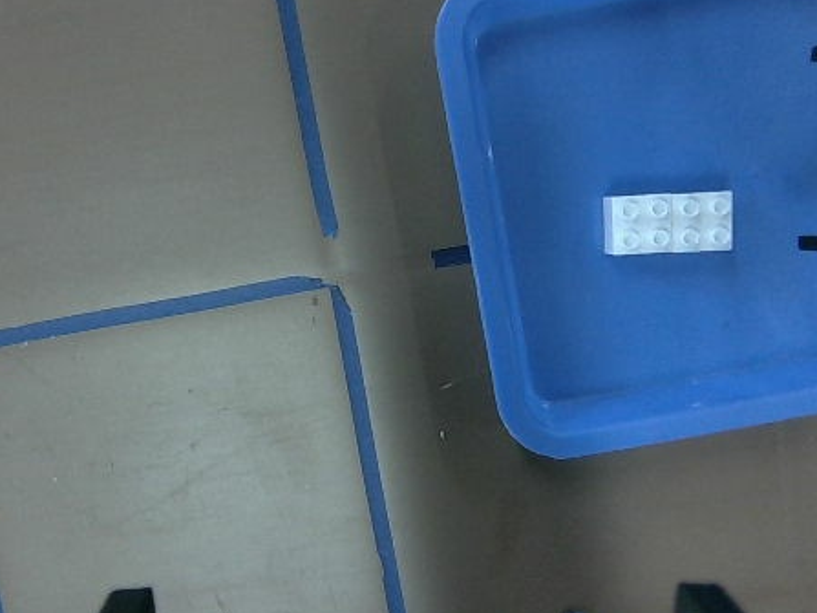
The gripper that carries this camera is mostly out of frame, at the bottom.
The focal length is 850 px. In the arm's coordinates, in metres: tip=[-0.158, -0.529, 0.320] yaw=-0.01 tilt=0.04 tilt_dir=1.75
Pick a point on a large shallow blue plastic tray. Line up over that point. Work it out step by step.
Large shallow blue plastic tray: pixel (635, 66)
Going straight down, the gripper lands at: (384, 345)
Gap right in the image ~ 0.141 m
Gap up in the image ~ 0.154 m
Image right, in the arm's axes = (cos(yaw), sin(yaw)) = (cos(-0.01), sin(-0.01)) = (1.000, -0.010)
Image up, in the arm's axes = (-sin(yaw), cos(yaw)) = (0.010, 1.000)
Move = gap right * image right + gap up * image up = 0.141 * (1.000, -0.010) + 0.154 * (0.010, 1.000) = (0.143, 0.153) m
New position = tip + move = (-0.158, -0.529) + (0.143, 0.153) = (-0.015, -0.376) m
Length of the move = sqrt(0.143**2 + 0.153**2) = 0.209 m
Already lined up (within 0.02 m)? 0.209 >= 0.02, so no
